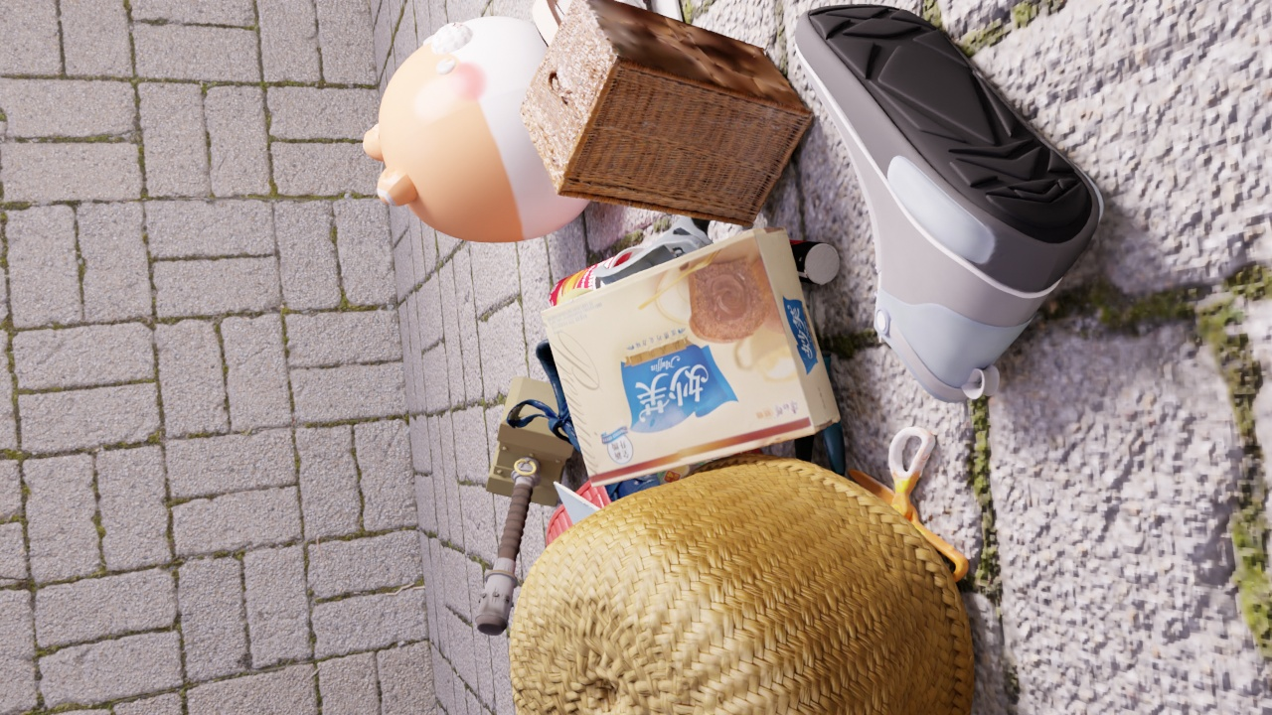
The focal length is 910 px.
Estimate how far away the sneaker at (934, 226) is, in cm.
56.4
